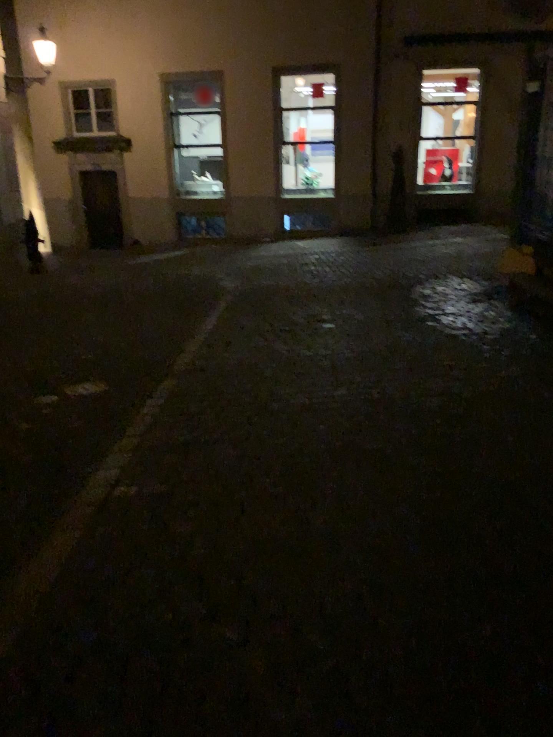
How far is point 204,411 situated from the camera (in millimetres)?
4238

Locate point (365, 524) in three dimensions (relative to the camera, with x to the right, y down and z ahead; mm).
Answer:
(393, 710, 2660)

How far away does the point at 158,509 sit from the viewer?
2.94 metres

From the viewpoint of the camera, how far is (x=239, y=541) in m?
2.61

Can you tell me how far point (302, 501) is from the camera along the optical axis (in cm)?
291

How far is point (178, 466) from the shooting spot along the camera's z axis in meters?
3.41

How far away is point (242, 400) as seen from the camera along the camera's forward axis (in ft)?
14.4

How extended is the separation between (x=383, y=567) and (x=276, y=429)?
157 centimetres

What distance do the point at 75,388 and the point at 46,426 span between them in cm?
75

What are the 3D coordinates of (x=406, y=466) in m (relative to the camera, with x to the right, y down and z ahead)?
(0.68, 0.55, 3.18)

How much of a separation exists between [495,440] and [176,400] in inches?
88.5

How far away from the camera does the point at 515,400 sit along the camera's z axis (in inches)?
157

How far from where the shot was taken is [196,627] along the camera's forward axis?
2070 millimetres

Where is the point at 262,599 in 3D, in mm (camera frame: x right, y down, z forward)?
(-48, 866, 2225)

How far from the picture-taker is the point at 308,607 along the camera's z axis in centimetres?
216
